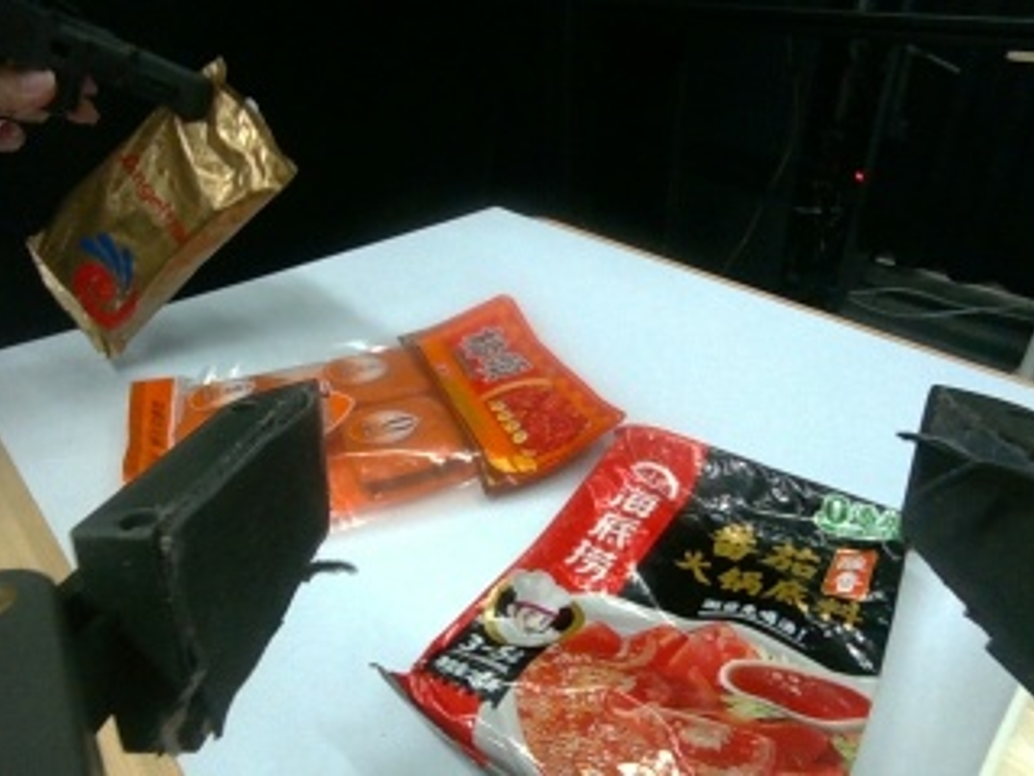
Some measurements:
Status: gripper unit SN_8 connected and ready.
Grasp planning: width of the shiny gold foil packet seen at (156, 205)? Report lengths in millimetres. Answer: 90 mm
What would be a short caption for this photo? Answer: Food packets and grippers at a white table
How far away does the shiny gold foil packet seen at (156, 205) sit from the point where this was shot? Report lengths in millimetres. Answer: 435 mm
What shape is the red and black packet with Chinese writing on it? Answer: It is a flat, rectangular packet.
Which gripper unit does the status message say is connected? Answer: SN_8
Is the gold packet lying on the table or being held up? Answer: It is being held up by a dark gripper.
